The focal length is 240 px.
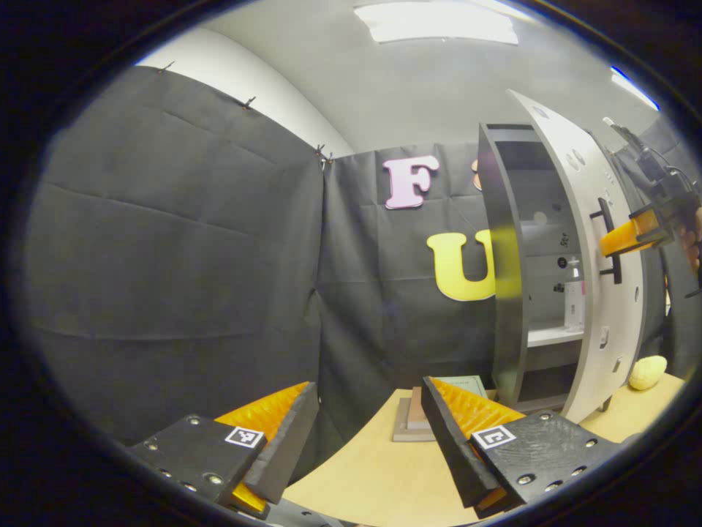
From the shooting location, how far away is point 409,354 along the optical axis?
89.5 cm

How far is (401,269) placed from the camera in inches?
38.79

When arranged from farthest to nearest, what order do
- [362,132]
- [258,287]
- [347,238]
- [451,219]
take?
[362,132] > [347,238] > [451,219] > [258,287]

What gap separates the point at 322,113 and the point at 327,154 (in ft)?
4.426

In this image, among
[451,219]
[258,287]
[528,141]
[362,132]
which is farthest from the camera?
[362,132]

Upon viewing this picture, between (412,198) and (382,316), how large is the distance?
2.097 ft

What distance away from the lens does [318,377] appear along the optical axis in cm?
97.0

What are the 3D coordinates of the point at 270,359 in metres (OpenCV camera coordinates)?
(-0.308, 0.407, 0.774)

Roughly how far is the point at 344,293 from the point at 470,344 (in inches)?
23.75

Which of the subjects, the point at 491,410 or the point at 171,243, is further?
the point at 171,243

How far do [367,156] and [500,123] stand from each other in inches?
34.19

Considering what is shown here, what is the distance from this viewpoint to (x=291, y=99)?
5.131 ft

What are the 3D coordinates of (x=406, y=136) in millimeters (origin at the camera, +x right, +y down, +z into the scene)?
(642, -1772, 2408)

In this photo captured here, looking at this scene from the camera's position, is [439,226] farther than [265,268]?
Yes

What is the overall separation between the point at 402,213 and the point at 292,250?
21.24 inches

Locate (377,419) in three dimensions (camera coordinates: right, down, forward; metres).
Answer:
(0.079, 0.606, 0.631)

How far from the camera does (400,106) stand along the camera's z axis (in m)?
1.921

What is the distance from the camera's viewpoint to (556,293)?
561 mm

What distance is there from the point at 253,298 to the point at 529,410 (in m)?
0.928

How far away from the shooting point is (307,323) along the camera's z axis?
99.5cm

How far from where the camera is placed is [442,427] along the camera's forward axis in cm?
8.2

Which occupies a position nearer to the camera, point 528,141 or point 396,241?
point 528,141

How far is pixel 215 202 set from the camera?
666 mm
